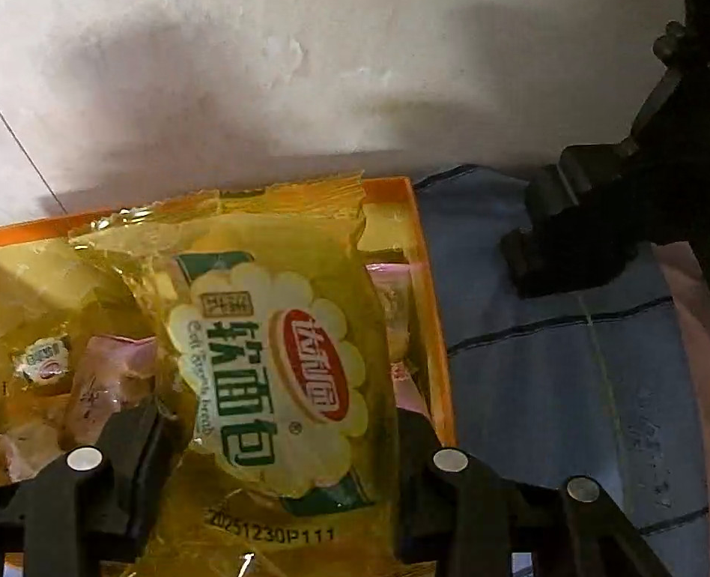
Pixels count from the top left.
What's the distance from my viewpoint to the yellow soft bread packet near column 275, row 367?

Maybe 8.8 centimeters.

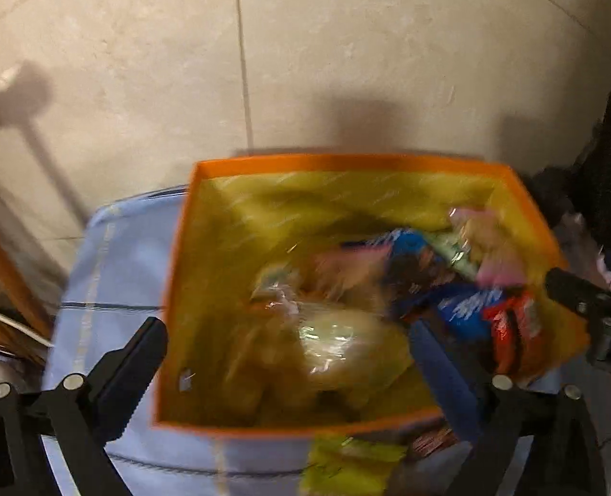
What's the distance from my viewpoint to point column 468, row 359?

Maybe 7.7 centimeters.

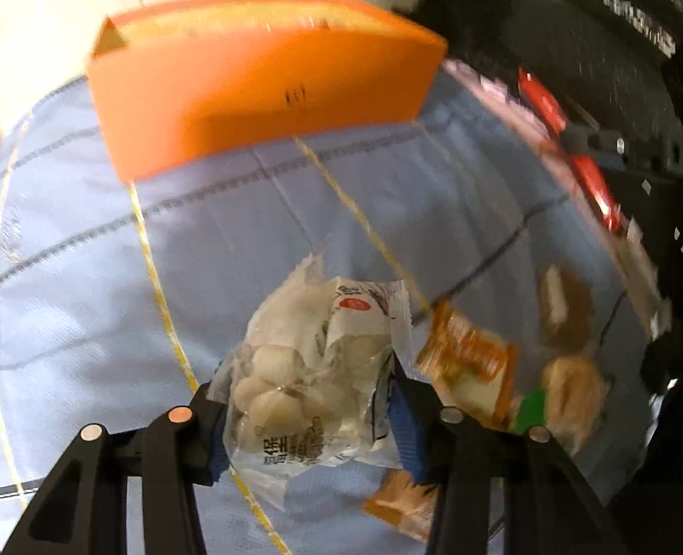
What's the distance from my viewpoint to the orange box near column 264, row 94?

Maybe 22.4 centimeters.

